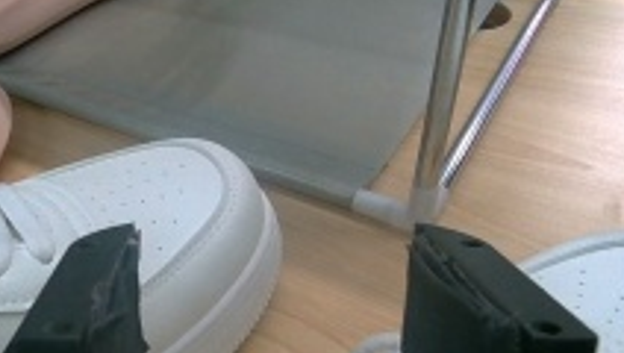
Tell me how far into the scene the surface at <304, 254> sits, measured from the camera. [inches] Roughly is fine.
I'd estimate 11 inches.
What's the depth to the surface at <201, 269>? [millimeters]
Estimated at 210 millimeters.
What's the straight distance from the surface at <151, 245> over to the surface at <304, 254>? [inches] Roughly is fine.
I get 4 inches.
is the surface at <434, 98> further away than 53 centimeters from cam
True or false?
False.
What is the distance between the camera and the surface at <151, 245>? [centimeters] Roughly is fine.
20 centimeters from the camera.
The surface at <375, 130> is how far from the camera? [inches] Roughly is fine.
About 14 inches from the camera.
